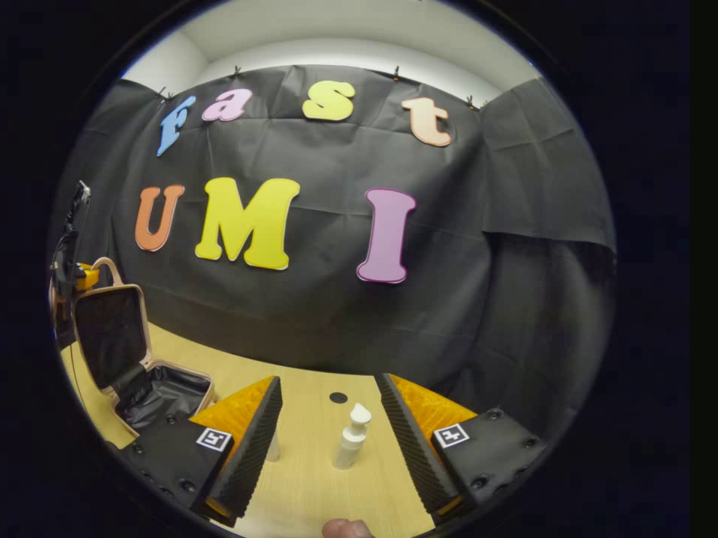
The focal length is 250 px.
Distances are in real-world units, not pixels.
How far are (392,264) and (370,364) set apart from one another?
40.7cm

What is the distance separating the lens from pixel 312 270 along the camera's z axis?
766 millimetres

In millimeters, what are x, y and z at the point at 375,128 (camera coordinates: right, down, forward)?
(79, -576, 757)

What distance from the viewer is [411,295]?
812 mm

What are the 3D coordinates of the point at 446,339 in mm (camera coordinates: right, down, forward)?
(329, 284, 835)

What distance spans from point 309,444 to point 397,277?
606mm

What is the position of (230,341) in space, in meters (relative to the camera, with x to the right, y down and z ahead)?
(-0.470, 0.301, 0.783)

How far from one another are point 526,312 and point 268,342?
90.6 centimetres

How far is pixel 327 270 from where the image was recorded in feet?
2.51

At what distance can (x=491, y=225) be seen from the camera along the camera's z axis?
0.85 metres

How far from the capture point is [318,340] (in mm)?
799

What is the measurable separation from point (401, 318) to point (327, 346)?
276mm

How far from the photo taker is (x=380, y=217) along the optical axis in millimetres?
769

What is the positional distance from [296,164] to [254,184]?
6.31 inches

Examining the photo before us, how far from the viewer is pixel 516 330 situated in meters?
0.70

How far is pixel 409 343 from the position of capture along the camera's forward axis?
2.703 feet

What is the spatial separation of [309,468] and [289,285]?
608 millimetres

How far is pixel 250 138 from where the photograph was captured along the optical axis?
72.6cm
